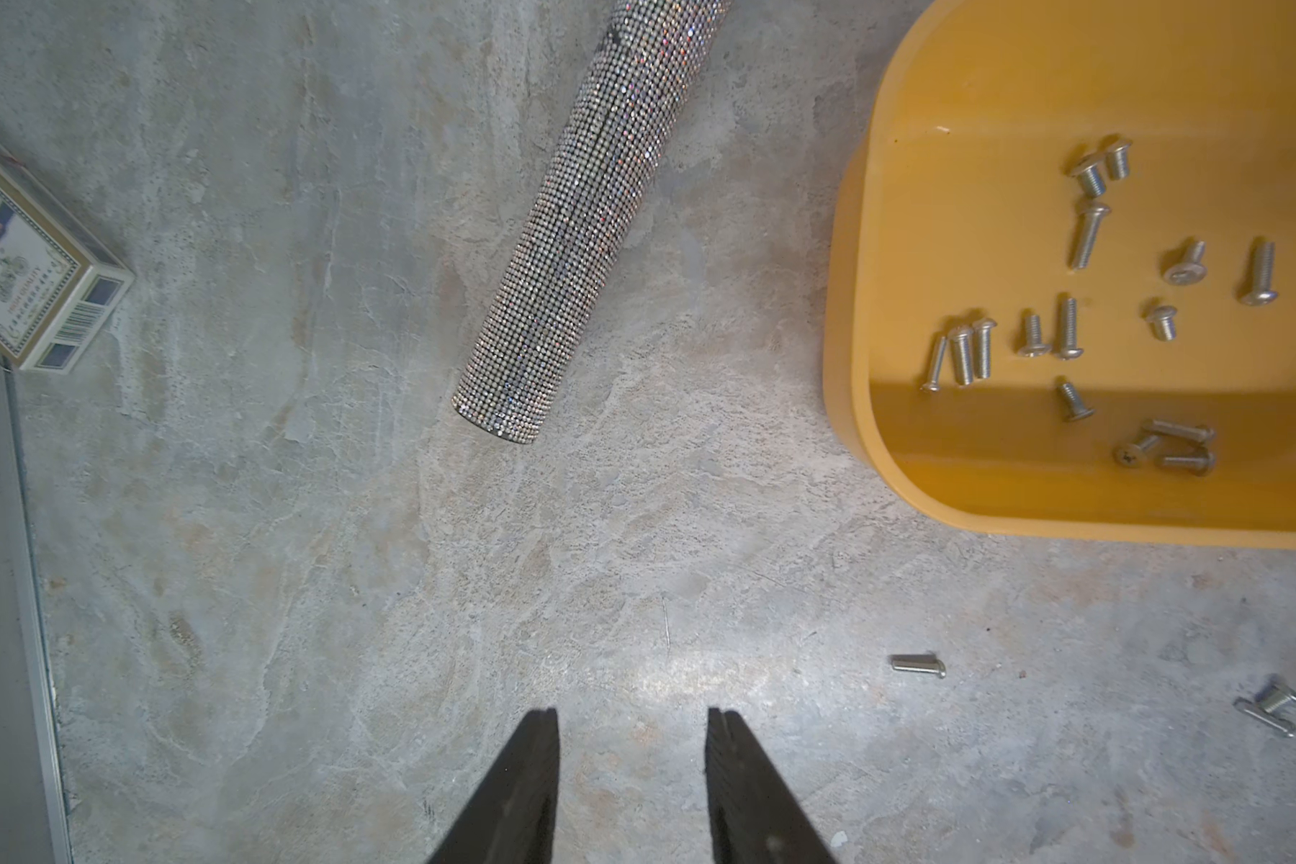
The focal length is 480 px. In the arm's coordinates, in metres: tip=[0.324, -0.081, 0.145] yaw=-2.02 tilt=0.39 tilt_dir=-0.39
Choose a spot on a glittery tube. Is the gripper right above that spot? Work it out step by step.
Glittery tube: pixel (646, 64)
Going straight down, the gripper lands at: (645, 537)
Offset right in the image ≈ 0.001 m
Offset up in the image ≈ 0.173 m
Image right, in the arm's axes = (cos(yaw), sin(yaw)) = (cos(-2.02), sin(-2.02)) = (-0.434, -0.901)
Image up, in the arm's axes = (-sin(yaw), cos(yaw)) = (0.901, -0.434)
Move = offset right × image right + offset up × image up = 0.001 × (-0.434, -0.901) + 0.173 × (0.901, -0.434) = (0.155, -0.076) m
Target = tip + move = (0.324, -0.081) + (0.155, -0.076) = (0.479, -0.157) m
Distance to move = √(0.155² + (-0.076)²) = 0.173 m
Lined up (within 0.02 m)? 0.173 ≥ 0.02, so no
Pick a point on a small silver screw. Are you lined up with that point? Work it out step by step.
Small silver screw: pixel (1078, 409)
Going straight down, the gripper lands at: (645, 537)
Offset right in the image ≈ 0.187 m
Offset up in the image ≈ 0.057 m
Image right, in the arm's axes = (cos(yaw), sin(yaw)) = (cos(-2.02), sin(-2.02)) = (-0.434, -0.901)
Image up, in the arm's axes = (-sin(yaw), cos(yaw)) = (0.901, -0.434)
Move = offset right × image right + offset up × image up = 0.187 × (-0.434, -0.901) + 0.057 × (0.901, -0.434) = (-0.030, -0.193) m
Target = tip + move = (0.324, -0.081) + (-0.030, -0.193) = (0.294, -0.274) m
Distance to move = √((-0.030)² + (-0.193)²) = 0.195 m
Lined up (within 0.02 m)? 0.195 ≥ 0.02, so no
